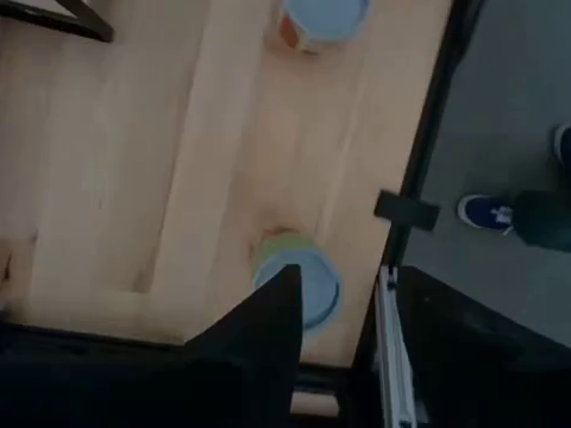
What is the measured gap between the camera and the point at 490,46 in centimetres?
102.3

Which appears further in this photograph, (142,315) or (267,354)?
(142,315)

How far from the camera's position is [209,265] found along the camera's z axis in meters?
0.353

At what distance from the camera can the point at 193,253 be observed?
1.146 ft

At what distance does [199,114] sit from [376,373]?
28.8cm

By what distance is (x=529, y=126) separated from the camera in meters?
1.068

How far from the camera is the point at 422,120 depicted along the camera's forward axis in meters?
0.354

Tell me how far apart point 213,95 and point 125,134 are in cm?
7.8

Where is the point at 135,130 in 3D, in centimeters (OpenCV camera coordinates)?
(-12.1, -6.8, 32.4)

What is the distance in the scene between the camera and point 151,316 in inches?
13.95

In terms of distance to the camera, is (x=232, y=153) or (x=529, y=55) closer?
(x=232, y=153)

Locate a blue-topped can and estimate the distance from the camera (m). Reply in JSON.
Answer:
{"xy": [319, 289], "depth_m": 0.287}

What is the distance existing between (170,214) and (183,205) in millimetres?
14

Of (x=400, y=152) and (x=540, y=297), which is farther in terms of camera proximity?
(x=540, y=297)

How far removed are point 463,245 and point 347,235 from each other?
0.907 m

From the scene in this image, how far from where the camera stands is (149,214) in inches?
13.31

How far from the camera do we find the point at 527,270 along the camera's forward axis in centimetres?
116.8

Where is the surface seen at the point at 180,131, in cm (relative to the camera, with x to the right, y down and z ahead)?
(-8.7, -6.9, 32.9)
